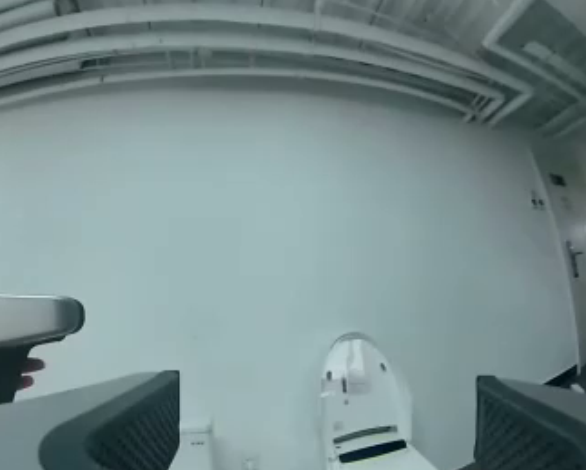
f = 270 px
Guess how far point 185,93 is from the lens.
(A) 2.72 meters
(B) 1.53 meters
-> (B) 1.53 meters
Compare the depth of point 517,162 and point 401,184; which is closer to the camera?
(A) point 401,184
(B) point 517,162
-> (A) point 401,184
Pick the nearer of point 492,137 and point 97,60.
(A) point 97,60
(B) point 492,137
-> (A) point 97,60
